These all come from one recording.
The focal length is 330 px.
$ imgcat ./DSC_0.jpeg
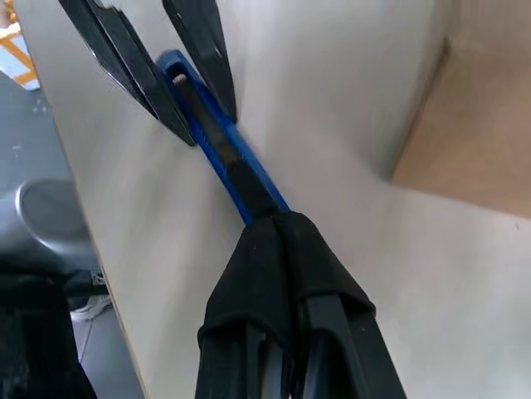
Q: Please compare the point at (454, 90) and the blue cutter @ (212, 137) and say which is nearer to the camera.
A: the point at (454, 90)
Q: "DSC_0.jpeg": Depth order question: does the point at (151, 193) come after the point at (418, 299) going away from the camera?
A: yep
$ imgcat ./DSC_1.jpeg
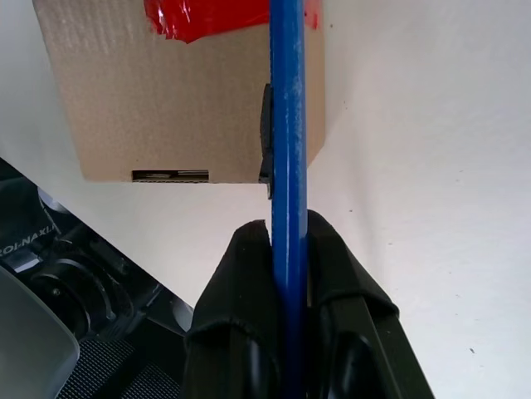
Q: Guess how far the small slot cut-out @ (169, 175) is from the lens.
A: approximately 12.2 centimeters
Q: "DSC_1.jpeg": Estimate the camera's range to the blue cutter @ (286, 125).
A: approximately 6.7 centimeters
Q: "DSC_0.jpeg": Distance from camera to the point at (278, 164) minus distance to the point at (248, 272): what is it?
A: approximately 5.9 centimeters
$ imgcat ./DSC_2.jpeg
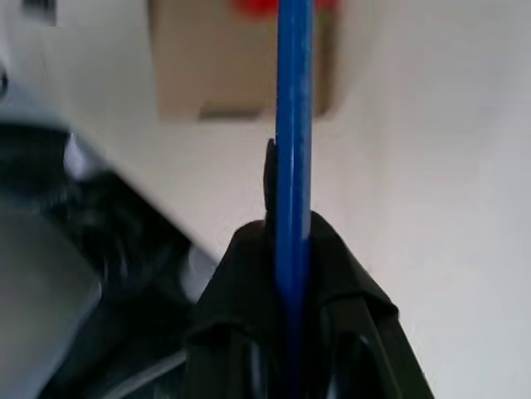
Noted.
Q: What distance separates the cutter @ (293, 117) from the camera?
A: approximately 6.6 centimeters
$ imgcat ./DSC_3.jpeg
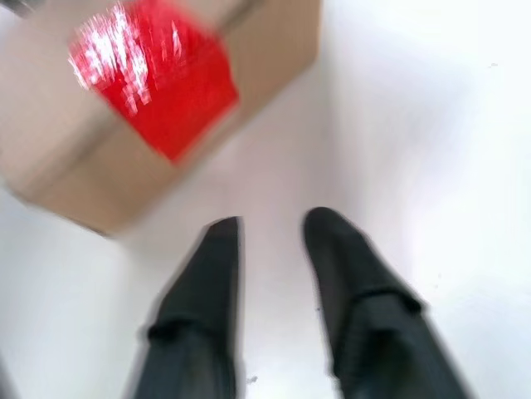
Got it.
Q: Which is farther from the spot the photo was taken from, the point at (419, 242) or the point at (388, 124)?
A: the point at (388, 124)
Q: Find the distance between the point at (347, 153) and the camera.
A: approximately 16.6 centimeters
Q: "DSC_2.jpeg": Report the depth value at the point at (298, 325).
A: approximately 6.3 centimeters
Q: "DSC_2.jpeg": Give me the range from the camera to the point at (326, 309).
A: approximately 5.8 centimeters
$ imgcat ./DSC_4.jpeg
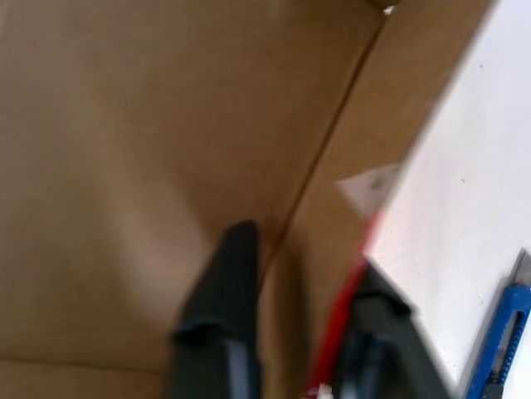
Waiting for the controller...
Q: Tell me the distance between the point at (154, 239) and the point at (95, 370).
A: approximately 4.7 centimeters
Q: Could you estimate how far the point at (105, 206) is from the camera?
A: approximately 10.4 centimeters
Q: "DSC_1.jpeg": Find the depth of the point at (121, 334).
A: approximately 34.1 centimeters
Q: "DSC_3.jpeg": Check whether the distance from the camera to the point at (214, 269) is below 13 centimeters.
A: yep
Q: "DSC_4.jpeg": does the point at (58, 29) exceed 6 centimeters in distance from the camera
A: yep
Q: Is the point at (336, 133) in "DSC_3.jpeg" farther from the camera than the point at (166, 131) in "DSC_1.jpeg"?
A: yep
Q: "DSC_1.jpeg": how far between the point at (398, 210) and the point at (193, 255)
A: approximately 12.9 centimeters
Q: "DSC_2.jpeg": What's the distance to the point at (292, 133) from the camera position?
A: approximately 6.6 centimeters
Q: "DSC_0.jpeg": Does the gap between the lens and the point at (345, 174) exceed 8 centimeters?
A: yep
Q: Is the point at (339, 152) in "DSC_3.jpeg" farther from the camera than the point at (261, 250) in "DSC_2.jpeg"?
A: yep
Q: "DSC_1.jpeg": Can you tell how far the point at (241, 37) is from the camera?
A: approximately 9.8 centimeters
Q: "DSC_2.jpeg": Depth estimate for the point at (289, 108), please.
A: approximately 6.7 centimeters
